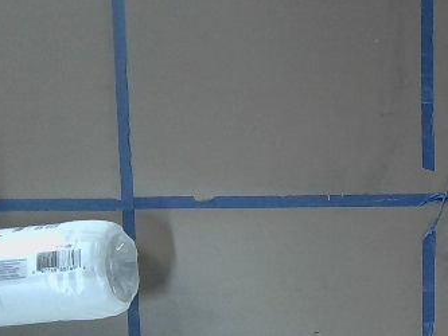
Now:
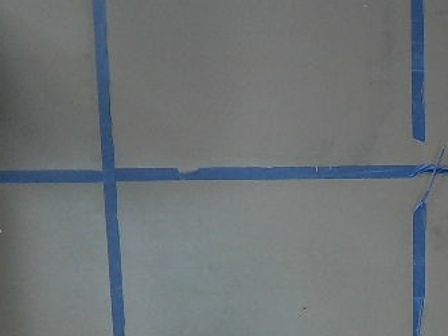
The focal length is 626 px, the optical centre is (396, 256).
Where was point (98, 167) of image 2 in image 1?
[118, 195]
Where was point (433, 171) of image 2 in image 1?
[443, 199]
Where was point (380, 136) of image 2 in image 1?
[390, 166]
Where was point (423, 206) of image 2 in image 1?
[432, 233]
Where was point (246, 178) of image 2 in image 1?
[261, 206]
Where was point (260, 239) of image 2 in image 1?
[273, 266]
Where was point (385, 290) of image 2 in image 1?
[395, 316]
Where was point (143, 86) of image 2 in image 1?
[161, 118]
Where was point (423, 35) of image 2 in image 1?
[432, 68]
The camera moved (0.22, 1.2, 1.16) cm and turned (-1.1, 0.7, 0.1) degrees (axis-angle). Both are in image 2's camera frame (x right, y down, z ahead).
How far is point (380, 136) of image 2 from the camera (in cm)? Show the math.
In image 1: (390, 166)
Lens distortion: small
Without the rotation = (390, 166) rotated by (1.1, -0.7, -0.1) degrees = (382, 154)
Shift in y = 154 - 136 = 18 px
Pixels from centre = 154 - 256 = -102 px
Depth = (focal length * move down - pixels from centre * move ahead) / shift = (626 * 1.2 - (-102) * 1.16) / 18 = (751.2 - (-118.32)) / 18 = 869.52 / 18 = 48.3 cm
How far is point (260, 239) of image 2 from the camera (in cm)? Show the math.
In image 1: (273, 266)
Lens distortion: small
Without the rotation = (273, 266) rotated by (1.1, -0.7, -0.1) degrees = (265, 254)
Shift in y = 254 - 239 = 15 px
Pixels from centre = 254 - 256 = -2 px
Depth = (focal length * move down - pixels from centre * move ahead) / shift = (626 * 1.2 - (-2) * 1.16) / 15 = (751.2 - (-2.32)) / 15 = 753.52 / 15 = 50.2 cm
